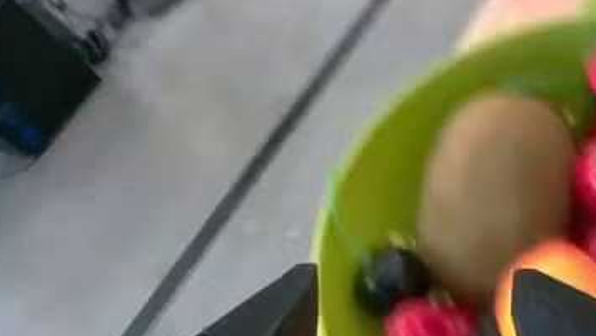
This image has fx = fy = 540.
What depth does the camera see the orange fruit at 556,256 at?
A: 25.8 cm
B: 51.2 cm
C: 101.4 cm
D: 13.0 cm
D
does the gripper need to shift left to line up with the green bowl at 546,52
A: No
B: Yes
A
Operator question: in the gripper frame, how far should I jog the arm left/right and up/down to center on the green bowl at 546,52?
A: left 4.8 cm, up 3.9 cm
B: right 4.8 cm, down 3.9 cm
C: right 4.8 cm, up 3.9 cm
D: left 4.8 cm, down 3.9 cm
C
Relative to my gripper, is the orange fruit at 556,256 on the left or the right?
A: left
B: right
B
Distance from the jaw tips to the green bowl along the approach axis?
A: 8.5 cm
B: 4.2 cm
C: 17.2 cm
A
